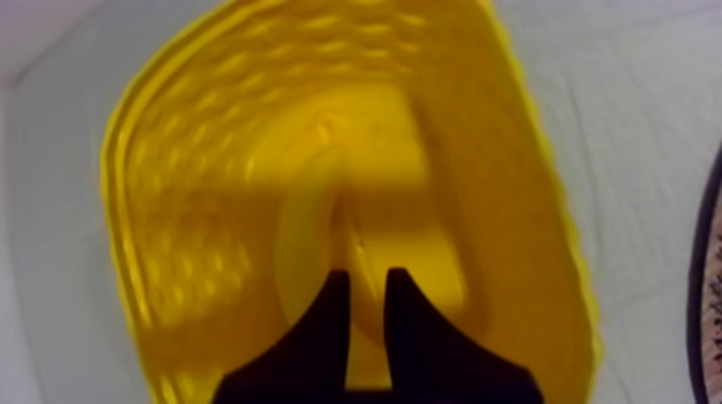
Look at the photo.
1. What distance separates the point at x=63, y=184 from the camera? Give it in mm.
The camera is 333mm from the point at x=63, y=184.
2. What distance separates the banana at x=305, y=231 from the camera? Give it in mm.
The camera is 264mm from the banana at x=305, y=231.
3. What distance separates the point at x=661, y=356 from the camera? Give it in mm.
The camera is 215mm from the point at x=661, y=356.
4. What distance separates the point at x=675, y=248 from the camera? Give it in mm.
The camera is 220mm from the point at x=675, y=248.
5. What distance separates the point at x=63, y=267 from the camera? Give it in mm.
The camera is 329mm from the point at x=63, y=267.
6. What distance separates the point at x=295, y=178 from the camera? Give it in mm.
The camera is 272mm from the point at x=295, y=178.
